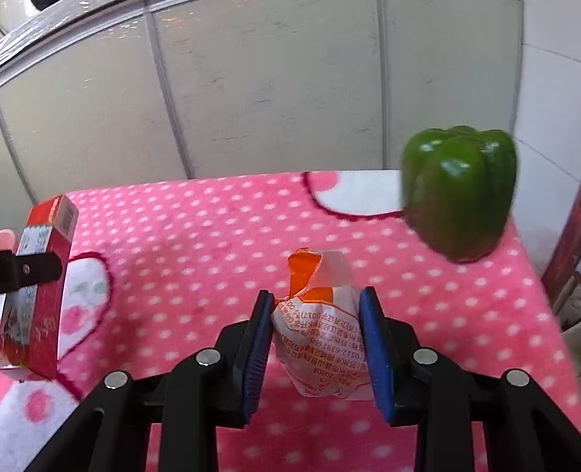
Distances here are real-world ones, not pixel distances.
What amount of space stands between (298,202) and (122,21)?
17.65 inches

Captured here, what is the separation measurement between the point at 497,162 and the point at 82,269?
13.20 inches

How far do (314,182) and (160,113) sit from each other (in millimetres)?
374

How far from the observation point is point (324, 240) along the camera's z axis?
0.231m

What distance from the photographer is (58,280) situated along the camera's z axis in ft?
0.533

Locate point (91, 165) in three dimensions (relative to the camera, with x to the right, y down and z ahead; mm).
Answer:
(-398, -132, 523)

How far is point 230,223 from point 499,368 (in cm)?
22.3

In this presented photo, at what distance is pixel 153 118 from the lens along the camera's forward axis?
1.629 ft

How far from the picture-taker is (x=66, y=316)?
205 mm

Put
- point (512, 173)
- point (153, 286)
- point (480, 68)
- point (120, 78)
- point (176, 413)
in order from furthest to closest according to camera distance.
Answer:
point (480, 68), point (120, 78), point (153, 286), point (512, 173), point (176, 413)

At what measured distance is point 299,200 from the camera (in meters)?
0.265

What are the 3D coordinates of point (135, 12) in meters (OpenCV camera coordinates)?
(-0.265, -0.357, 0.372)

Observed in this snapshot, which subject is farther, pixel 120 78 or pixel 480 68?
pixel 480 68

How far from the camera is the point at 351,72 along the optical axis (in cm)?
50.0

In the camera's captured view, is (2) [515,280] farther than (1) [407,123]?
No

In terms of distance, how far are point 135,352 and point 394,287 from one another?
17.3cm

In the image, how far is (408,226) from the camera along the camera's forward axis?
0.738 ft

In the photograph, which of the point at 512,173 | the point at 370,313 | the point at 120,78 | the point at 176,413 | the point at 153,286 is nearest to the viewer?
the point at 176,413

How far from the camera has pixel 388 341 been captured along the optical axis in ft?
0.265

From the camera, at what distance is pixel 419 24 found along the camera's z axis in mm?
447

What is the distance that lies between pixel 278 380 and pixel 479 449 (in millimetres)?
107

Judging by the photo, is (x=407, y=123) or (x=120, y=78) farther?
(x=407, y=123)

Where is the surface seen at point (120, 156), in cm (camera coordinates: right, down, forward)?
(-32.8, -14.5, 52.7)
